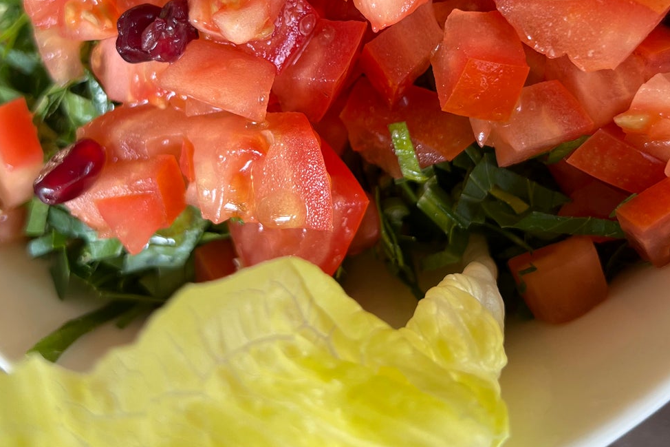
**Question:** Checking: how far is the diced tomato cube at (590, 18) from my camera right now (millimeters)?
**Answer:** Close to 161 millimeters.

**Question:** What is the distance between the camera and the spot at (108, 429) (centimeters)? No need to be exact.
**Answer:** 13 centimeters.

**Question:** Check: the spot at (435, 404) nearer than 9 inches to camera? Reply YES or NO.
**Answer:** YES

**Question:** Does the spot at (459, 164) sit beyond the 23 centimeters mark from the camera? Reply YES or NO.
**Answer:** NO

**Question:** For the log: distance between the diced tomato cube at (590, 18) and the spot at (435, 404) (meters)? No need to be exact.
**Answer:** The distance is about 0.05 meters.

